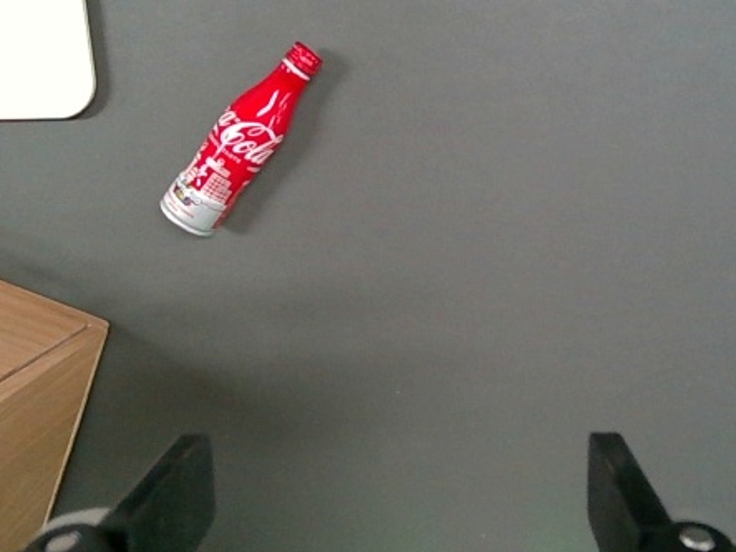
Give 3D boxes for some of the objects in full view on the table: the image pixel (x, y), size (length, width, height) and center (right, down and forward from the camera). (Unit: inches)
- red coca-cola bottle: [242, 140], [7.1, 2.0, 2.2], [-4.0, -4.7, 21.8] in

